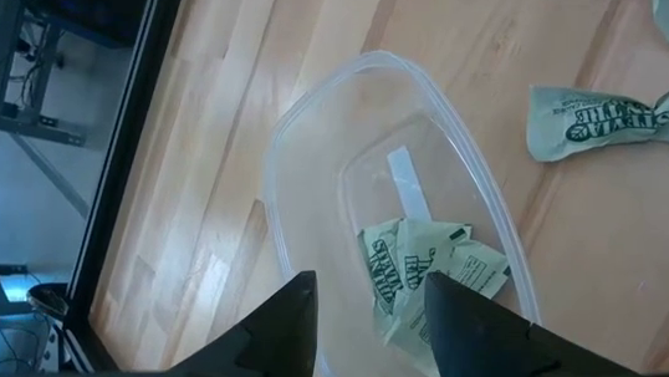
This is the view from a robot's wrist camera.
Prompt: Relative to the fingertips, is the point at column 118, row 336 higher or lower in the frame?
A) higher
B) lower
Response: B

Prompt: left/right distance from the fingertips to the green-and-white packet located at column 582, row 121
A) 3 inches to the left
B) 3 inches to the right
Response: B

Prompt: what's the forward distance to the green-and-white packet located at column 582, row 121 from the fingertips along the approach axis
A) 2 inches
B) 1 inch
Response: A

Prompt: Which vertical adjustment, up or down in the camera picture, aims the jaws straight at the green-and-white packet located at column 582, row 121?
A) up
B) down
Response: A

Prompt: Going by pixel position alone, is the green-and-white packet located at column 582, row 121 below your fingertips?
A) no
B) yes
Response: A

